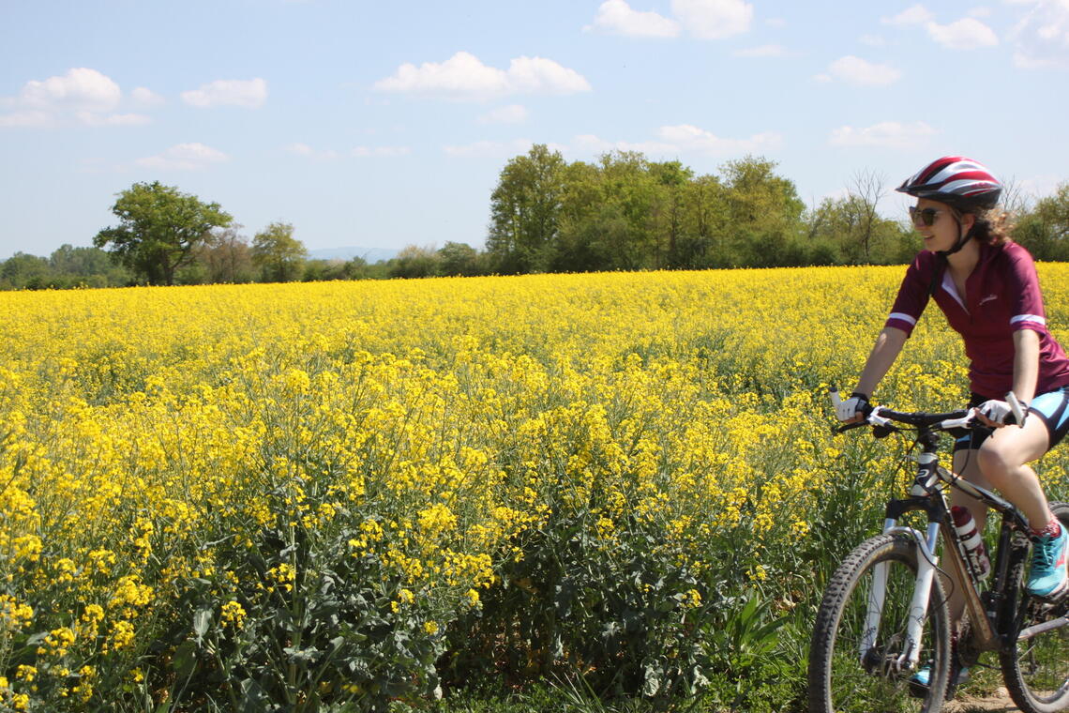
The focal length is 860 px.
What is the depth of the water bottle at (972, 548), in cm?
325.6
